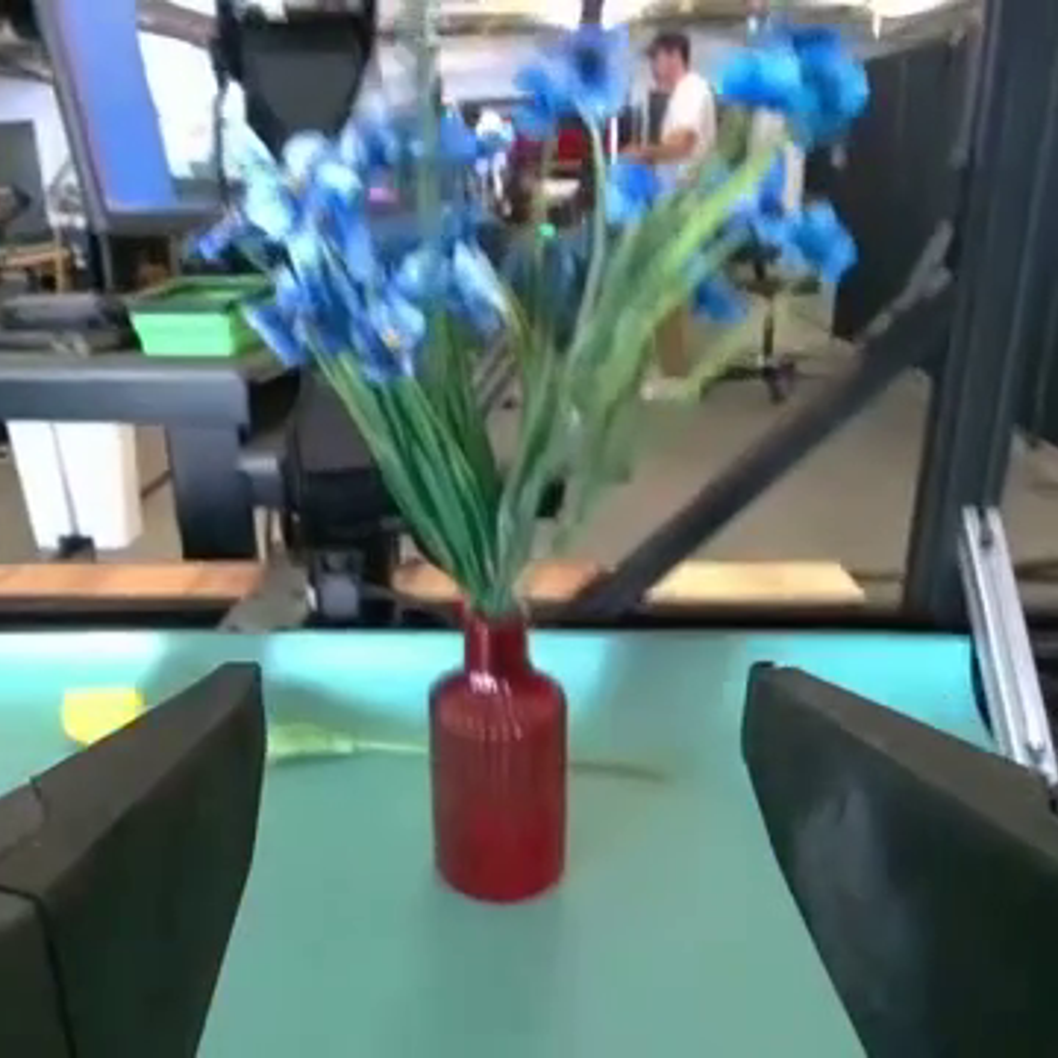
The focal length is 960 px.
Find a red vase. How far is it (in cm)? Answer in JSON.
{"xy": [501, 780], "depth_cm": 38.4}
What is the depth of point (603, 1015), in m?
0.34
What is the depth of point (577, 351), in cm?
32.8
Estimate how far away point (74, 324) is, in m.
0.98
